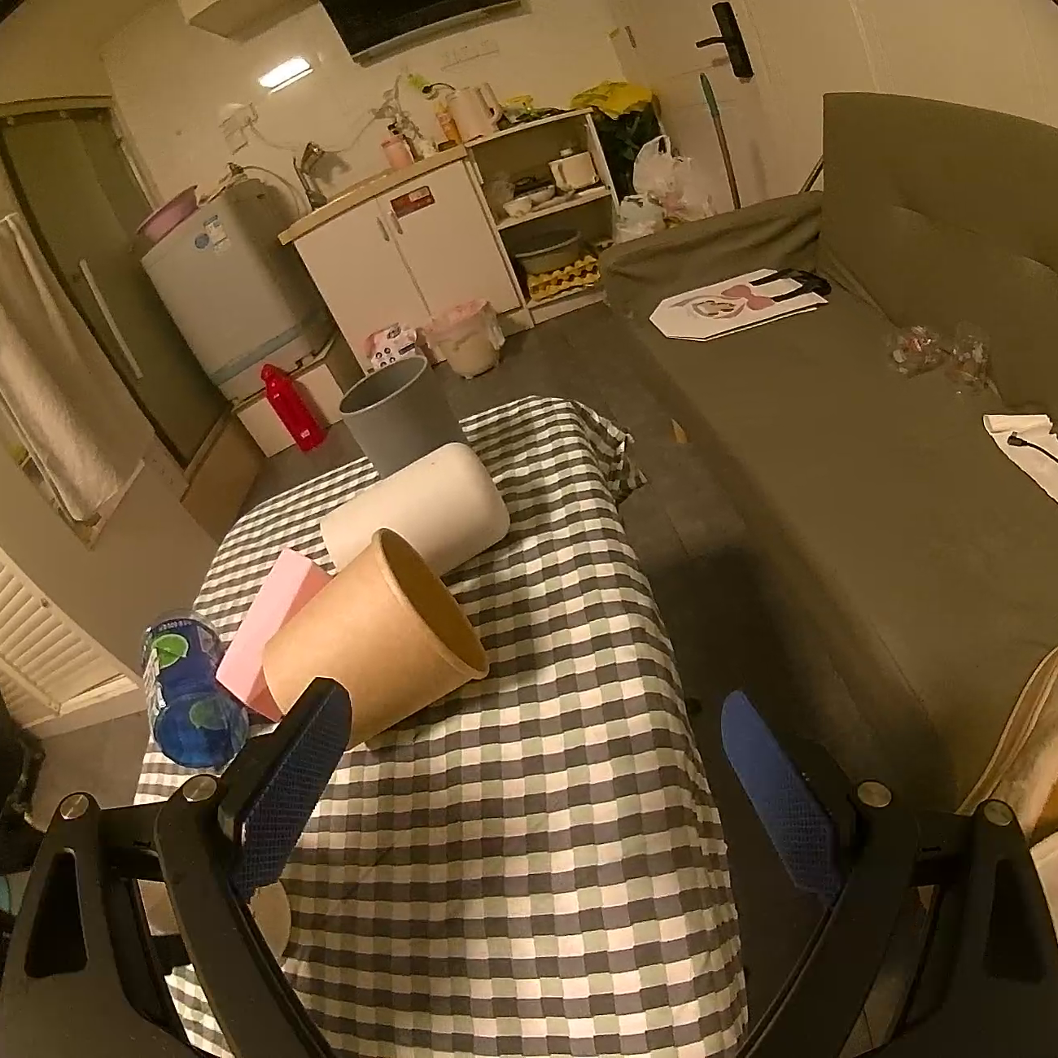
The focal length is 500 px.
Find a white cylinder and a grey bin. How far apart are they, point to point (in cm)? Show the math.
White cylinder: at (446, 504), depth ≈ 27.7 cm
Grey bin: at (396, 413), depth ≈ 30.1 cm
Offset in the image plane ≈ 7.2 cm
Depth offset = 30.1 - 27.7 = 2.4 cm
Distance = sqrt(offset in the image plane^2 + depth offset^2) = sqrt(7.2^2 + 2.4^2) = 7.6 cm
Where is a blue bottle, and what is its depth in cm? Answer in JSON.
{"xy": [197, 721], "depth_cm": 23.9}
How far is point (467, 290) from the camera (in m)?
1.706
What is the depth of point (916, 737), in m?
0.344
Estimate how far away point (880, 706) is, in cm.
40.0
